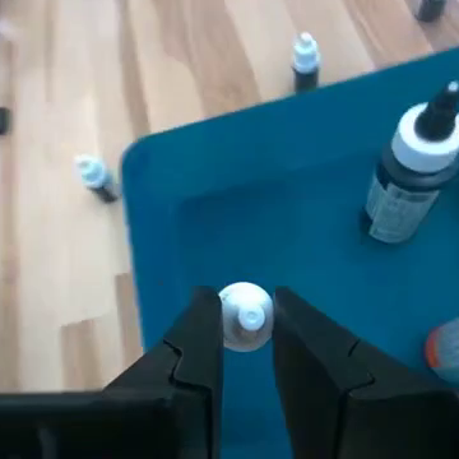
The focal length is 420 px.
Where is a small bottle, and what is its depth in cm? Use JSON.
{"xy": [417, 166], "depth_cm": 18.2}
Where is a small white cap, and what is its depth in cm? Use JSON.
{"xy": [307, 52], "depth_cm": 28.1}
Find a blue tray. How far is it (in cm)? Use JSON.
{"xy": [247, 180], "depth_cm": 28.8}
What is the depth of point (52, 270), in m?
0.299
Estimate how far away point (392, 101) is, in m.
0.247
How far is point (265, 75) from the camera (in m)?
0.324
